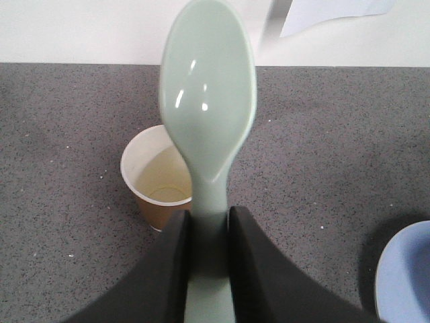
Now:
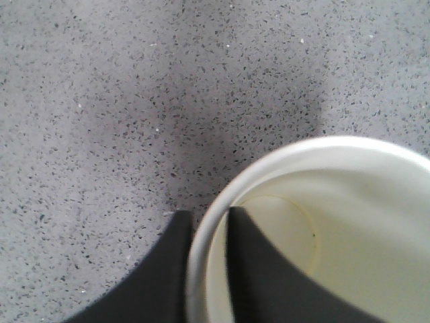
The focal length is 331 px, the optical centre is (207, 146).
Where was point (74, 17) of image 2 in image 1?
[58, 125]
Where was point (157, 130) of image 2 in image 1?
[105, 170]
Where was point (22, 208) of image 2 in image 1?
[34, 218]
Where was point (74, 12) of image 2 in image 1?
[57, 123]
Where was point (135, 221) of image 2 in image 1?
[97, 215]
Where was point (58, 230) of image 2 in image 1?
[55, 226]
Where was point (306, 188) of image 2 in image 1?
[170, 167]
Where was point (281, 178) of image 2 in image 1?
[157, 161]
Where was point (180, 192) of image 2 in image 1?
[120, 197]
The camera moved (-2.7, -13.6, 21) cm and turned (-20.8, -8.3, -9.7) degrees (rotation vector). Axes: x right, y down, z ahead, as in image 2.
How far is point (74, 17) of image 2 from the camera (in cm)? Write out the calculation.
Match in image 1: (58, 125)
Lens distortion: small
Without the rotation = (58, 125) rotated by (20.8, 8.3, 9.7) degrees = (117, -22)
Parallax in x = 117 - 74 = 43 px
Pixels from centre = 117 - 207 = -90 px
Depth = (focal length * move right - pixels from centre * move ahead) / parallax = (331 * (-2.7) - (-90) * 21) / 43 = (-893.7 - (-1890)) / 43 = 996.3 / 43 = 23.2 cm
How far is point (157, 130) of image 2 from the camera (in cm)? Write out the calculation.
Match in image 1: (105, 170)
Lens distortion: small
Without the rotation = (105, 170) rotated by (20.8, 8.3, 9.7) degrees = (160, 34)
Parallax in y = 34 - 130 = -96 px
Pixels from centre = 34 - 146 = -112 px
Depth = (focal length * move down - pixels from centre * move ahead) / parallax = (331 * (-13.6) - (-112) * 21) / (-96) = (-4501.6 - (-2352)) / (-96) = -2149.6 / (-96) = 22.4 cm
